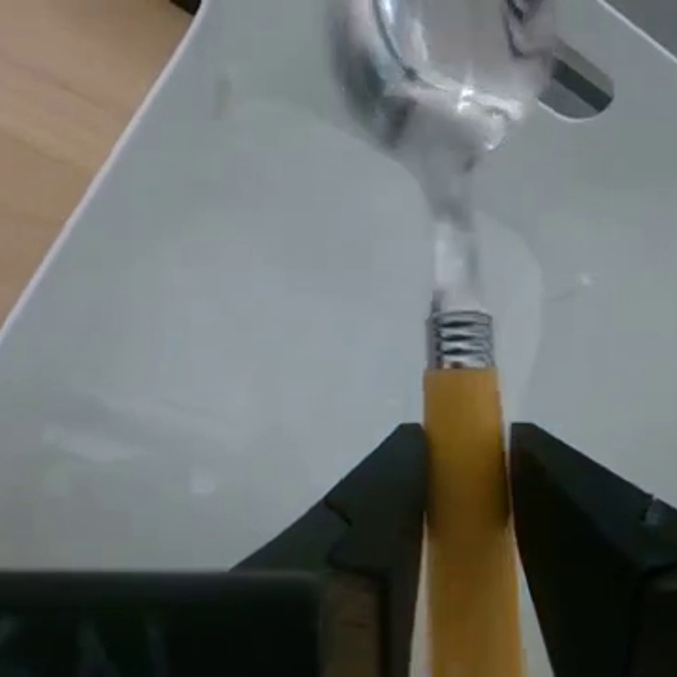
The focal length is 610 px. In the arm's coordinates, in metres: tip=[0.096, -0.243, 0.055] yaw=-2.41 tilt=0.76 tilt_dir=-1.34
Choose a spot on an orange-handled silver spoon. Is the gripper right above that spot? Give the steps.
Orange-handled silver spoon: at (463, 384)
Going straight down, the gripper lands at: (465, 445)
Gap right in the image: about -0.005 m
Gap up in the image: about 0.009 m
Image right, in the arm's axes = (cos(yaw), sin(yaw)) = (cos(-2.41), sin(-2.41)) = (-0.744, -0.668)
Image up, in the arm's axes = (-sin(yaw), cos(yaw)) = (0.668, -0.744)
Move = gap right * image right + gap up * image up = -0.005 * (-0.744, -0.668) + 0.009 * (0.668, -0.744) = (0.010, -0.003) m
Target = tip + move = (0.096, -0.243) + (0.010, -0.003) = (0.106, -0.246) m
Length of the move = sqrt(0.010^2 + (-0.003)^2) = 0.010 m
Lined up (within 0.02 m)? 0.010 < 0.02, so yes
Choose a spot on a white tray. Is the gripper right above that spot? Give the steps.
White tray: at (177, 414)
Going straight down, the gripper lands at: (465, 445)
Gap right in the image: about -0.045 m
Gap up in the image: about 0.013 m
Image right, in the arm's axes = (cos(yaw), sin(yaw)) = (cos(-2.41), sin(-2.41)) = (-0.744, -0.668)
Image up, in the arm's axes = (-sin(yaw), cos(yaw)) = (0.668, -0.744)
Move = gap right * image right + gap up * image up = -0.045 * (-0.744, -0.668) + 0.013 * (0.668, -0.744) = (0.042, 0.020) m
Target = tip + move = (0.096, -0.243) + (0.042, 0.020) = (0.138, -0.223) m
Length of the move = sqrt(0.042^2 + 0.020^2) = 0.047 m
Lined up (within 0.02 m)? 0.047 >= 0.02, so no
